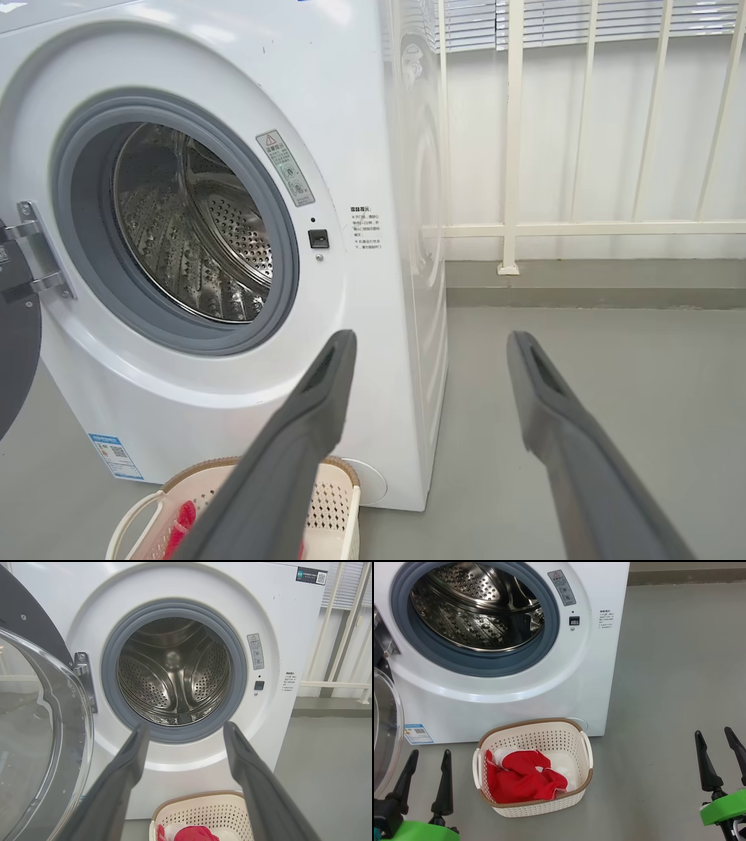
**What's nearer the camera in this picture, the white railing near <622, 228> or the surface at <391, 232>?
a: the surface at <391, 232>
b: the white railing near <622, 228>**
a

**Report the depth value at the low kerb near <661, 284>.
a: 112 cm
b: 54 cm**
a

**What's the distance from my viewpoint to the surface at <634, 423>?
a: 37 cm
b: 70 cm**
b

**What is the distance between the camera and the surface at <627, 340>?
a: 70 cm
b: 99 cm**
b

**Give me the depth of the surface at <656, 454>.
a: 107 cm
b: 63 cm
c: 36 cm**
b

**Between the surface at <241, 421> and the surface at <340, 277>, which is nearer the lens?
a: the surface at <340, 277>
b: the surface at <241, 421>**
a

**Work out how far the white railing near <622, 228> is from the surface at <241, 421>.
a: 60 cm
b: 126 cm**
b

